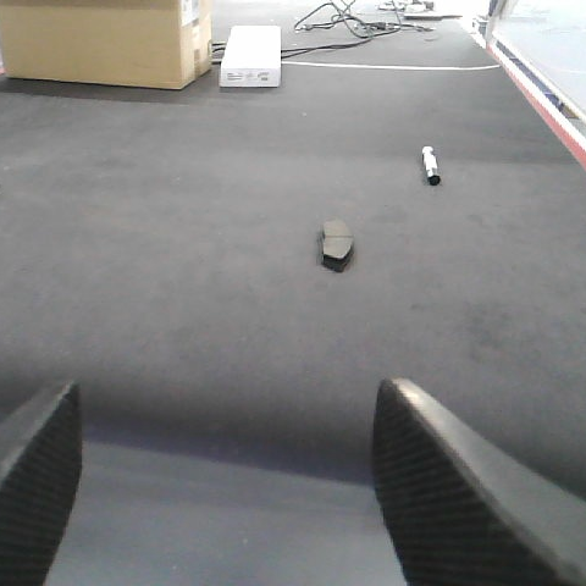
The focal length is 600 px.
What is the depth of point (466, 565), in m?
0.080
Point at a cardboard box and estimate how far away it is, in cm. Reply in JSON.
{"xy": [99, 37], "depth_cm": 136.3}
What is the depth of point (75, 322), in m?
0.590
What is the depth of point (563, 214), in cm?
79.2
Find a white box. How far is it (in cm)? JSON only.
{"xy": [250, 55], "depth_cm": 148.6}
